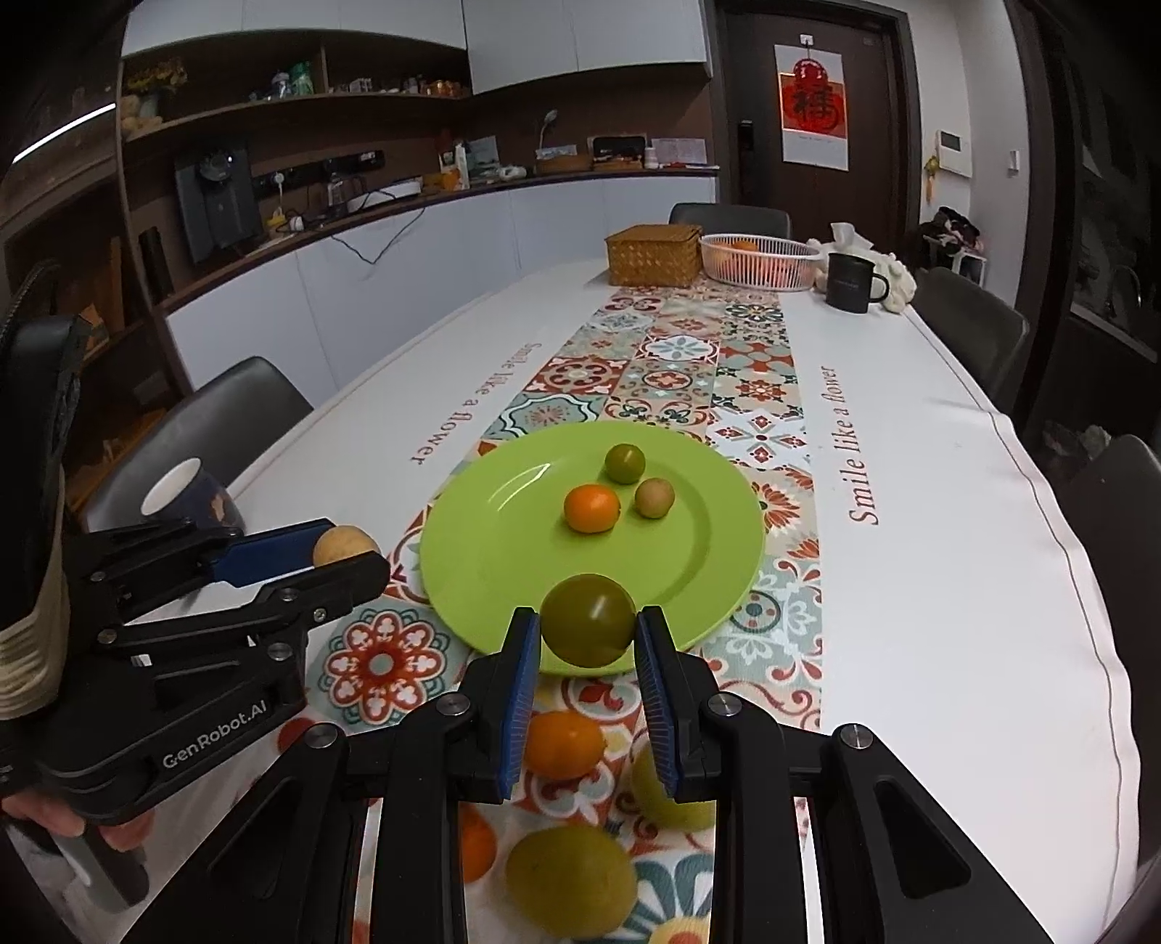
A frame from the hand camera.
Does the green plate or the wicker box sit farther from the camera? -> the wicker box
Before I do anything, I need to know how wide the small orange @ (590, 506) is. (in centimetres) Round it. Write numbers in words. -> three centimetres
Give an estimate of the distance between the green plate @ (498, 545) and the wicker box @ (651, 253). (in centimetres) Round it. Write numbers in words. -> sixty-six centimetres
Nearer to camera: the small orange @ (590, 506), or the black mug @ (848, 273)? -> the small orange
